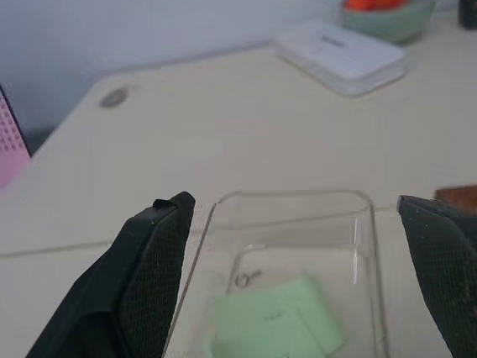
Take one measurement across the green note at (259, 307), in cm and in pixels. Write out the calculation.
Physical size: about 7.6 cm
Endpoints: (216, 302), (332, 317)
Apparent size = sqrt((332 - 216)^2 + (317 - 302)^2) = 117 px
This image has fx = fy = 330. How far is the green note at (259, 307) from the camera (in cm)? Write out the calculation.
Depth = focal length * physical size / apparent size = 330 * 7.6 / 117 = 21.4 cm
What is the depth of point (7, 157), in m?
0.59
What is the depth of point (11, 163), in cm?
59.9
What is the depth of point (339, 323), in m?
0.20
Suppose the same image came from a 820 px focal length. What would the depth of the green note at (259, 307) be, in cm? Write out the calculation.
Depth = focal length * physical size / apparent size = 820 * 7.6 / 117 = 53.3 cm
